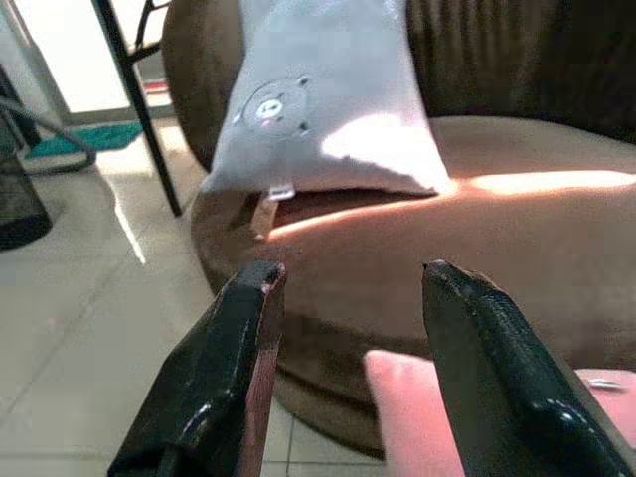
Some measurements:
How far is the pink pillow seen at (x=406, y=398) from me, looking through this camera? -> About 0.343 m.
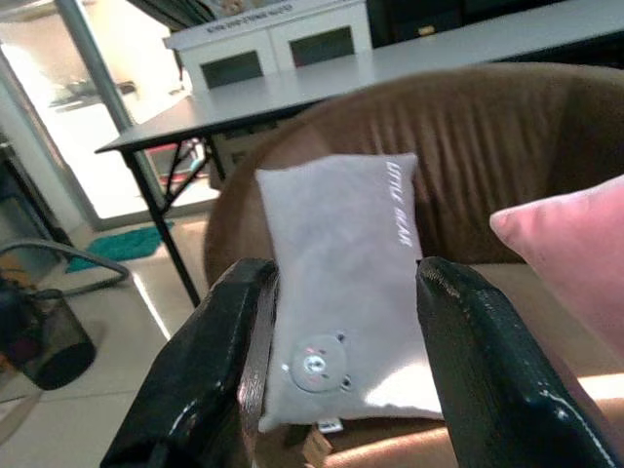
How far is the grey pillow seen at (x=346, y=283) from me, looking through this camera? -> About 0.515 m.
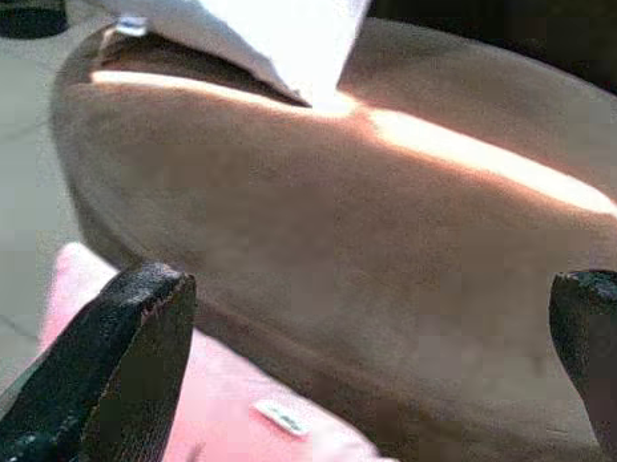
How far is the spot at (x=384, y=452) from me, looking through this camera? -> About 0.332 m.
